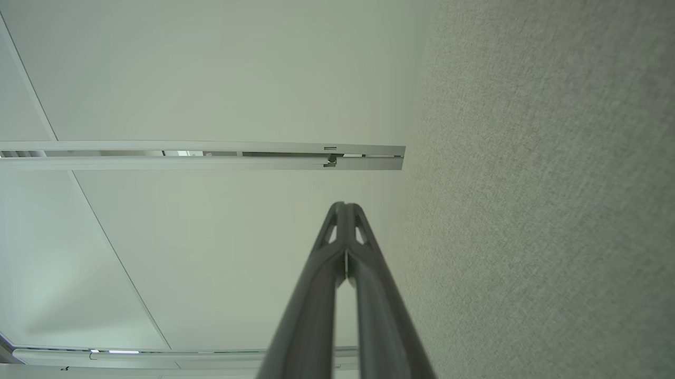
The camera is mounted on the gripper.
[request] How far back from the lens is point x=207, y=32 (centimetres)?
[reply] 39.3
[request] Find the depth of point x=255, y=27. [centimetres]
[reply] 39.4
[request] What is the Euclidean distance between point x=209, y=166 and point x=132, y=70 (centimetres)?
[reply] 19.1
[request] distance camera point x=557, y=181
[centimetres]
[reply] 14.2
[request] is point x=176, y=346 more distant from the lens than point x=209, y=166
(Y/N)
[reply] Y
[request] Does point x=617, y=54 sit beyond the 9 cm mark from the camera? (Y/N)
[reply] Y
[request] How far would I have to move to get from point x=207, y=32 to point x=617, y=54 in a straight line (centimetres)?
[reply] 46.6
